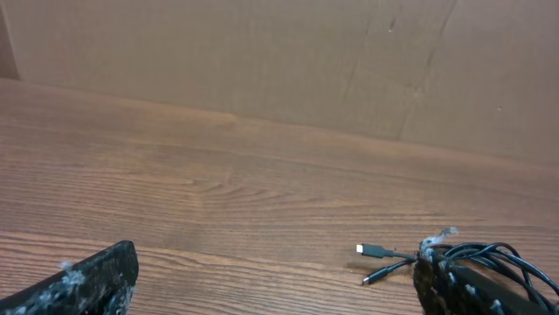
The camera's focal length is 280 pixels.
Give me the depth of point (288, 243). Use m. 0.326 m
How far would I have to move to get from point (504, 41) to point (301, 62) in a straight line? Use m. 0.397 m
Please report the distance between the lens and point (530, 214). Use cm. 46.9 cm
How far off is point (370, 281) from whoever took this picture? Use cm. 29.6 cm
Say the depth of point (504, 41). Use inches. 21.6 in
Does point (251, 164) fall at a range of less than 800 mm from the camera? yes
